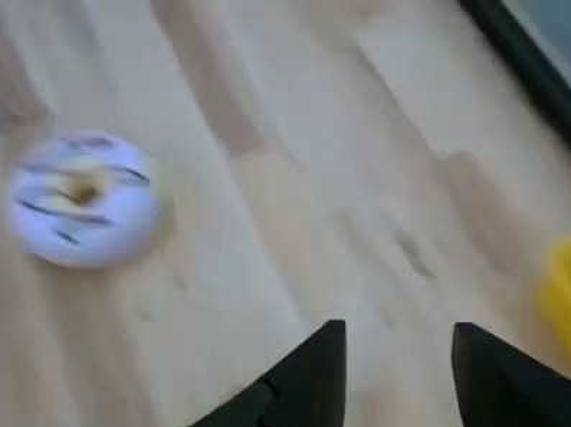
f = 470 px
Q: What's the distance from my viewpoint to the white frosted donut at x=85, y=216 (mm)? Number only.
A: 258
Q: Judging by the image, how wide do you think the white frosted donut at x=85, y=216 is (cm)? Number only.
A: 8.4
